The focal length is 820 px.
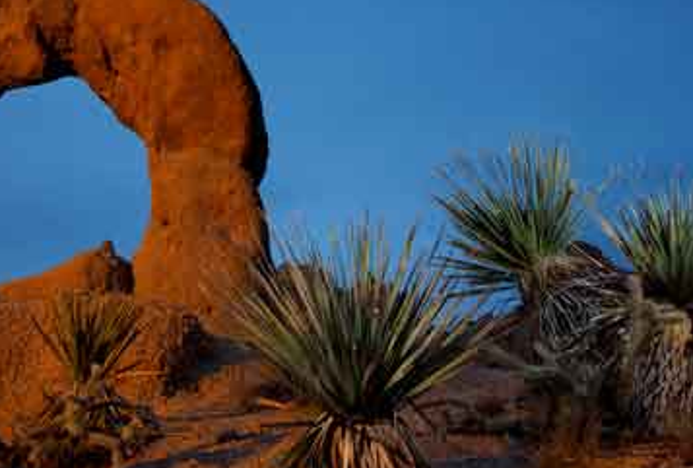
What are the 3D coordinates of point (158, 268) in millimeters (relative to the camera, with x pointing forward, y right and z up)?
(14007, -3250, -604)

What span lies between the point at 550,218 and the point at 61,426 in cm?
488

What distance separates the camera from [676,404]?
7.70 meters

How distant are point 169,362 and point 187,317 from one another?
0.91 metres

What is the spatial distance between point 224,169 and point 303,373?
34.7 ft

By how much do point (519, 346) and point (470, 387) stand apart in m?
2.51

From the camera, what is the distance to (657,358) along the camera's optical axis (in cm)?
765

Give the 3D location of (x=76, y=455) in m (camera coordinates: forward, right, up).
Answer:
(7.69, -2.55, -2.09)

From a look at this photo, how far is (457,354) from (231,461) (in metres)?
3.10

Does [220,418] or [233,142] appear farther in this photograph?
[233,142]

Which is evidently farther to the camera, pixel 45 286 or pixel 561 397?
pixel 45 286

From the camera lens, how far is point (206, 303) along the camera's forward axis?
1365cm

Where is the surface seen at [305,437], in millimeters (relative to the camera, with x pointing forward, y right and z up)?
(4980, -253, -1199)

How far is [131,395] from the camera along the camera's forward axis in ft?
33.7

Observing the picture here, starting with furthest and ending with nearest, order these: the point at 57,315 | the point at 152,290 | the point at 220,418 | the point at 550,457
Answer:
the point at 152,290 > the point at 220,418 > the point at 57,315 > the point at 550,457

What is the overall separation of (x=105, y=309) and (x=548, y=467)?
169 inches

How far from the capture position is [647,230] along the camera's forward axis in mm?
7925

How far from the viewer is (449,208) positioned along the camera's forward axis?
8.44m

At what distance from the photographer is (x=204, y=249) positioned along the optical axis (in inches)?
552

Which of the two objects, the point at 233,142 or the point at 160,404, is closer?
the point at 160,404

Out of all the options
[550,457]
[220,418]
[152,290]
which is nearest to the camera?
[550,457]

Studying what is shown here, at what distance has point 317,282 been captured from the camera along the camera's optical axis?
492 centimetres

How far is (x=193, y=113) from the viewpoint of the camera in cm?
1533
